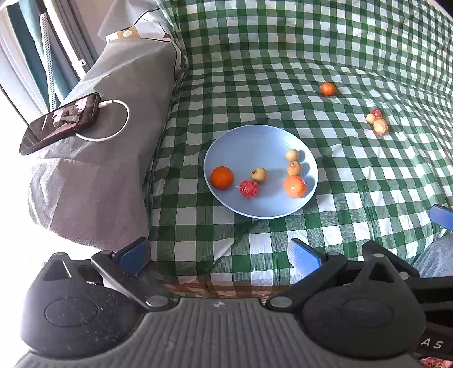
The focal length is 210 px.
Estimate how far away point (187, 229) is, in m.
0.315
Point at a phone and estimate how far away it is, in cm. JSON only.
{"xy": [61, 123], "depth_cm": 23.4}
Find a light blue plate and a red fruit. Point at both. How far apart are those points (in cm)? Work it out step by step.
Light blue plate: pixel (255, 141), depth ≈ 38.7 cm
Red fruit: pixel (249, 188), depth ≈ 31.8 cm
Gap in the image plane ≈ 9.1 cm
Depth gap = 38.7 - 31.8 = 6.9 cm
Total distance = sqrt(gap in the image plane^2 + depth gap^2) = sqrt(9.1^2 + 6.9^2) = 11.4 cm
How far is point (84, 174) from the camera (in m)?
0.223
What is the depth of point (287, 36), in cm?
49.9
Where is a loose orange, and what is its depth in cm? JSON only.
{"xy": [328, 88], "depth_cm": 44.7}
